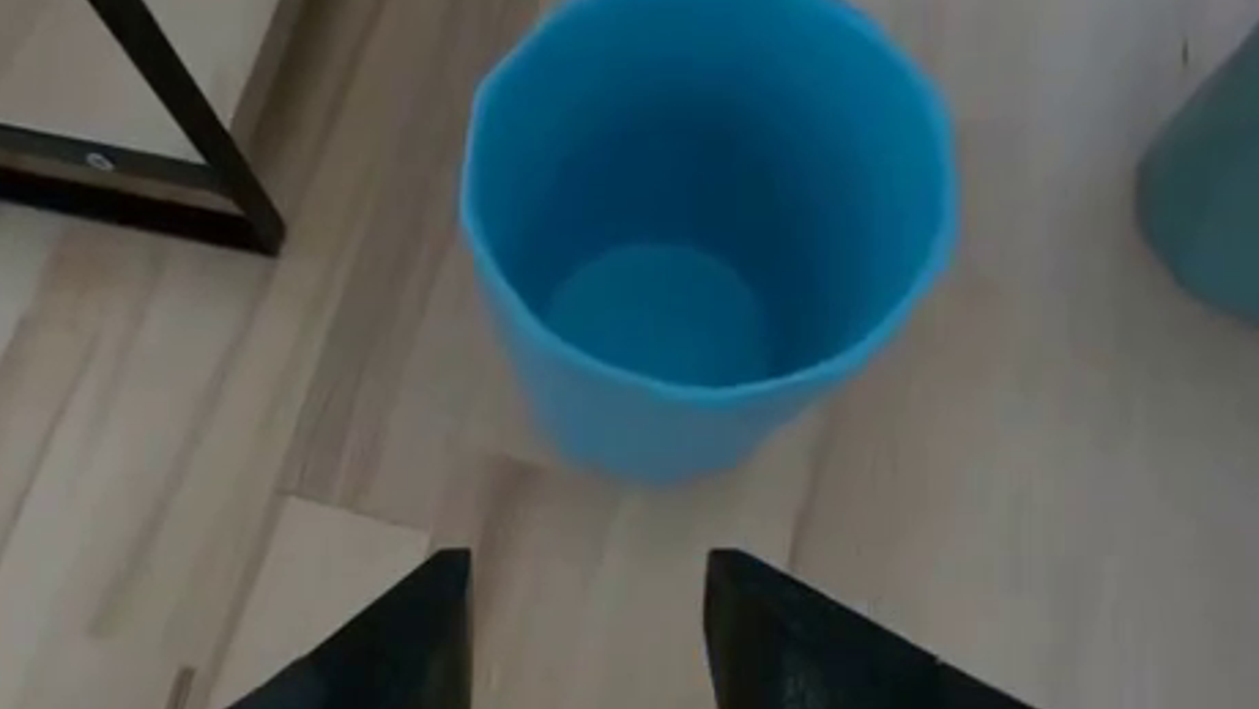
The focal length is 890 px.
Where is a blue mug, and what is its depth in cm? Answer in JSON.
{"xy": [710, 217], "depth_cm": 23.5}
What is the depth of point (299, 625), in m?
0.237
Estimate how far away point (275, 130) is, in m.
0.278
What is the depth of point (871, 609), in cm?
23.2
